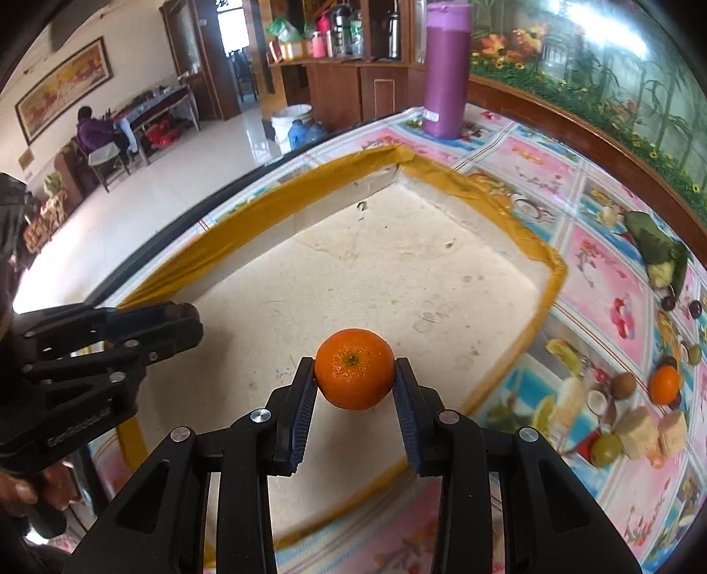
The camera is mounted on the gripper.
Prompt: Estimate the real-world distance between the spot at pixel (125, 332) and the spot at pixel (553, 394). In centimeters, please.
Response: 26.7

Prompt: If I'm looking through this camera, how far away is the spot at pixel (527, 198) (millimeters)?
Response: 250

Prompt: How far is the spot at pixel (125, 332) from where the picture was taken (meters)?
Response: 0.112

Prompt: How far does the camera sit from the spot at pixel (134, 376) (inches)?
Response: 3.3

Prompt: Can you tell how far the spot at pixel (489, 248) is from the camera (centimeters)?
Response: 20.1

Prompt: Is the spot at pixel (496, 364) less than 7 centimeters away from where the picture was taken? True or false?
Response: False

